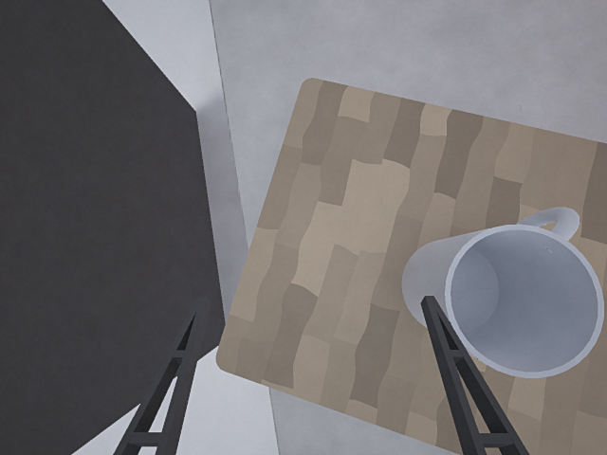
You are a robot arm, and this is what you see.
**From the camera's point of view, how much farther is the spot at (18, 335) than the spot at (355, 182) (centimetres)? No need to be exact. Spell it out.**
Ten centimetres.

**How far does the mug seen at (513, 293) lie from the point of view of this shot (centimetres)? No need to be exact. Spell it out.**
Twenty-two centimetres.

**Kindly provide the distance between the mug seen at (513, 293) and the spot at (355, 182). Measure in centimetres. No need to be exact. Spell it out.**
Fifteen centimetres.

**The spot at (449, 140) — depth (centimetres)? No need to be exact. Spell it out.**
Twenty-six centimetres.

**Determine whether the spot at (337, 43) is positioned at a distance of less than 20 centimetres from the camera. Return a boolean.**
False

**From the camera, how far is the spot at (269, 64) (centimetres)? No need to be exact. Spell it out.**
Twenty-nine centimetres.

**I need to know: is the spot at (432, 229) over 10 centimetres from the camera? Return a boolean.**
True

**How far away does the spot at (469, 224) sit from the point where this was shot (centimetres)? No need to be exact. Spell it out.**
Twenty-five centimetres.

